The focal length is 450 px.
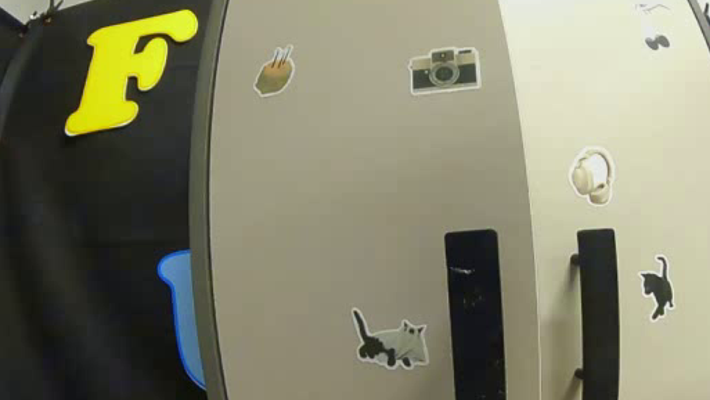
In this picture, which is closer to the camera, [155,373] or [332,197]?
[332,197]

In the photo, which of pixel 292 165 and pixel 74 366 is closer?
pixel 292 165

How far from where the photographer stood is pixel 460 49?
27.1cm

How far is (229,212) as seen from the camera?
1.049ft

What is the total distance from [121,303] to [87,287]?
84mm

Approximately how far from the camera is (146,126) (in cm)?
79.2

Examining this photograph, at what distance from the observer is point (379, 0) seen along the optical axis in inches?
12.10

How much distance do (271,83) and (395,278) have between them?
0.636 ft

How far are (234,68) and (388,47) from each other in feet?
0.452

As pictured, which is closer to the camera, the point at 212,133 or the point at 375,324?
the point at 375,324

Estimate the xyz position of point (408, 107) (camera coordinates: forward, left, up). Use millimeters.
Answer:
(276, -33, 68)

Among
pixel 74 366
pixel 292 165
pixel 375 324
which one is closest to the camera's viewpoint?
pixel 375 324

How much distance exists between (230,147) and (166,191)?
50.0 centimetres

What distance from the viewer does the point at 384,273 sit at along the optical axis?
0.260 metres

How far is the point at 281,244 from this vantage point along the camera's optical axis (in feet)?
0.966

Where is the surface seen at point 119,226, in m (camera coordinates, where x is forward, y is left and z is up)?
(0.747, 0.443, -0.039)

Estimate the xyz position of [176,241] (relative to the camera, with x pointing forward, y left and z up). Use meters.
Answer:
(0.746, 0.322, -0.074)

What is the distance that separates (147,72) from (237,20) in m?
0.568

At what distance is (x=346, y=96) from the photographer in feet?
0.975

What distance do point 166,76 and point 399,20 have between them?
685mm

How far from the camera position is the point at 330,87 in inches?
12.01

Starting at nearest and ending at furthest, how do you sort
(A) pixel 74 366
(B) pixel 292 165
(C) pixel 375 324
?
(C) pixel 375 324 → (B) pixel 292 165 → (A) pixel 74 366

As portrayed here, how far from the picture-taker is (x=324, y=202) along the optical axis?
287mm
